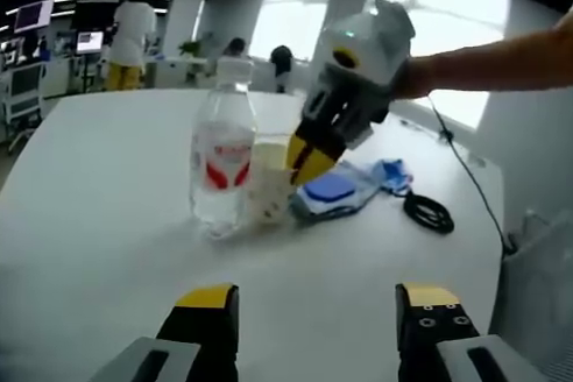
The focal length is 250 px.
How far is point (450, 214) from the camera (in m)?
0.424
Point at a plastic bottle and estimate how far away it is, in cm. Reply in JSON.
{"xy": [223, 140], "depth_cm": 19.5}
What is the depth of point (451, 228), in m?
0.393
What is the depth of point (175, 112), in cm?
59.1
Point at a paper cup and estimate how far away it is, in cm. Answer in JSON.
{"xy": [269, 186], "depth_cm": 26.1}
